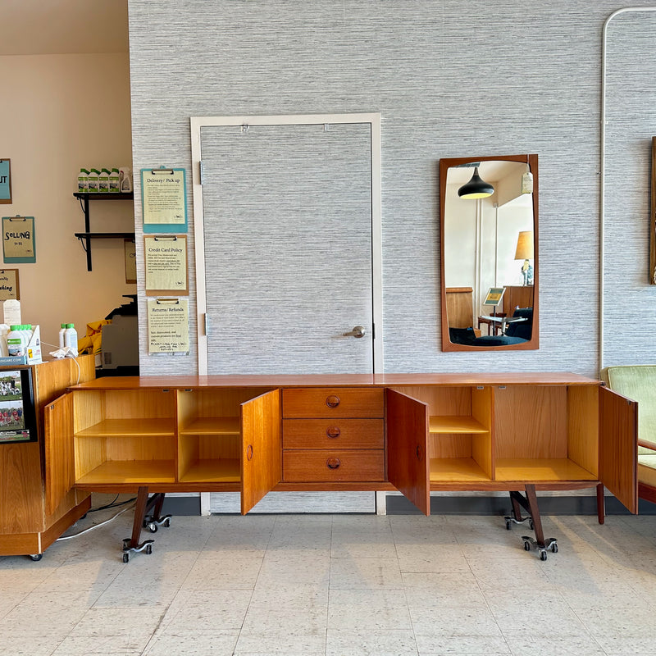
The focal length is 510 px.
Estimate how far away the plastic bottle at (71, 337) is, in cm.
285.9
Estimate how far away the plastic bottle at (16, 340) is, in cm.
252.2
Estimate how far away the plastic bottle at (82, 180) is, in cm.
387.9
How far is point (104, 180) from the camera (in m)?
3.871
